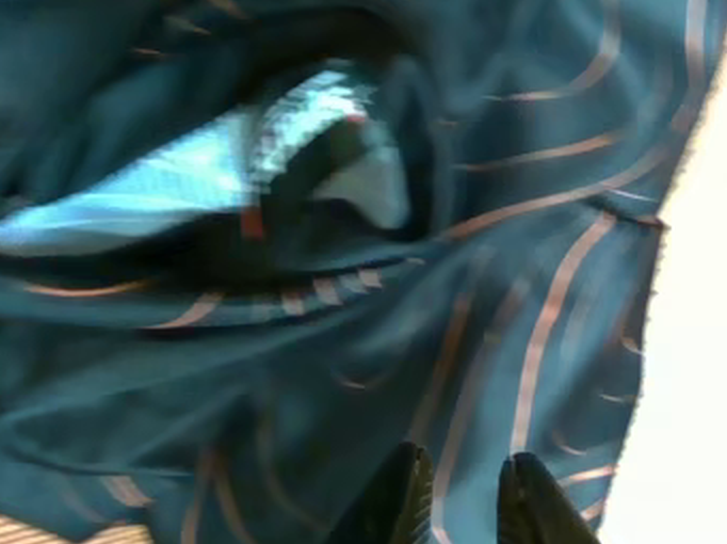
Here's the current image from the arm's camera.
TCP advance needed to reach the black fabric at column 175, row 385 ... 8.6 cm
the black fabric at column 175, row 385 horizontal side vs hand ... left
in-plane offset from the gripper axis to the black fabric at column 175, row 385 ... 8.3 cm left; 5.3 cm down
